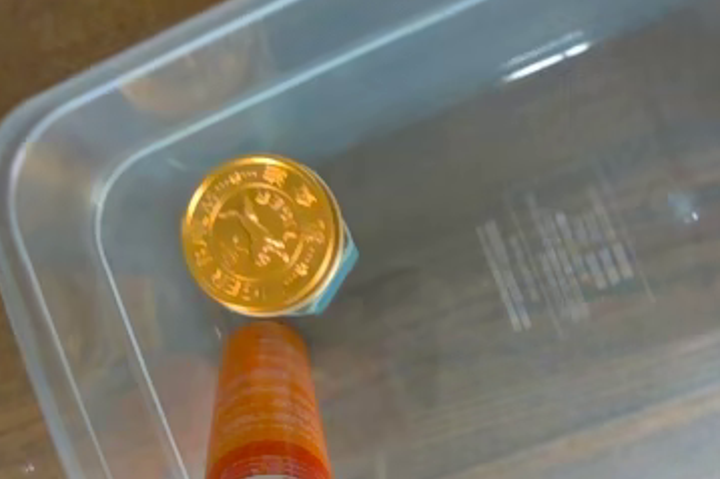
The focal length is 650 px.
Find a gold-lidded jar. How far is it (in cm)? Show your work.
Position in the image: (271, 253)
Opposite edges: (183, 235), (347, 235)
Size in the image = 347 - 183 = 164 px
True size ≈ 4.0 cm
Depth = focal length × true size / size in the image = 650 × 4.0 / 164 = 15.9 cm
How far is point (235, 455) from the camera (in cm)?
12.3
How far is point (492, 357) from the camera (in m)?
0.205
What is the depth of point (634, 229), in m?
0.198
